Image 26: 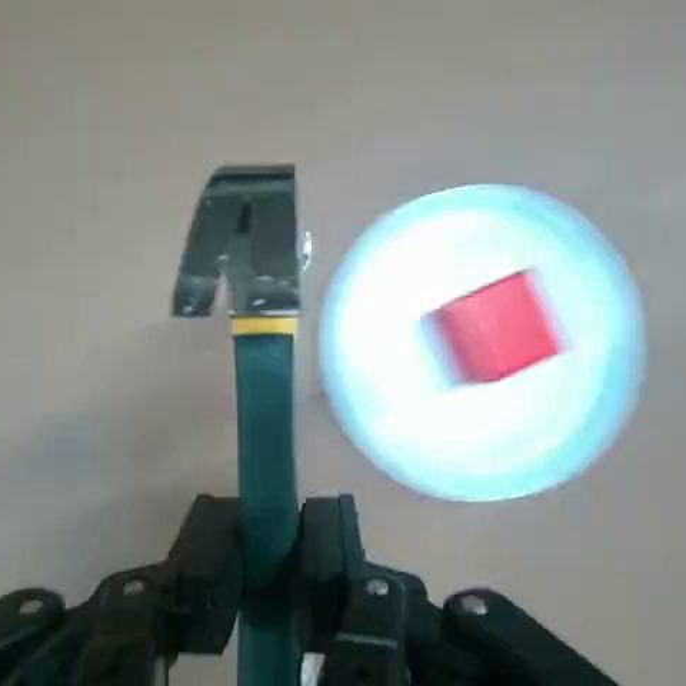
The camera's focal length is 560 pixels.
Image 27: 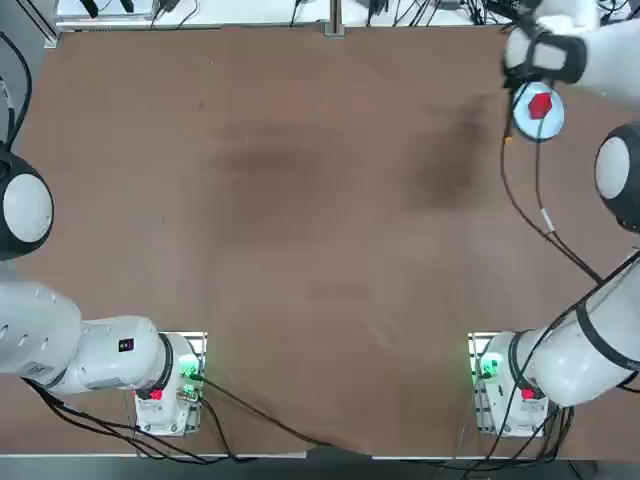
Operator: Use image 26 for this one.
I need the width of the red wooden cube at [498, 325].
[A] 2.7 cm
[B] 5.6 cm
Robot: B
